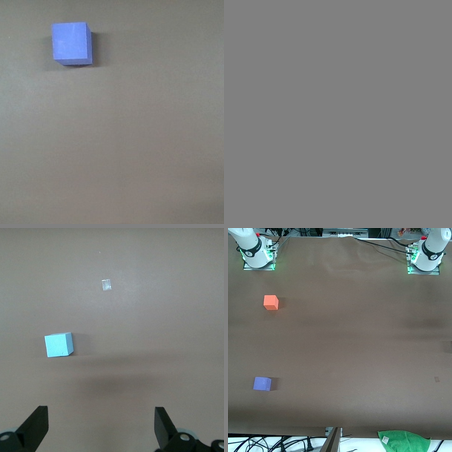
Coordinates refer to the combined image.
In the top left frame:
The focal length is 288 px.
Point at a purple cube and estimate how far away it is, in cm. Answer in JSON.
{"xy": [71, 43], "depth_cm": 48.8}
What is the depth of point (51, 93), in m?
0.563
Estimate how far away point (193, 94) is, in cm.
54.9
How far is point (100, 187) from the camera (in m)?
0.588
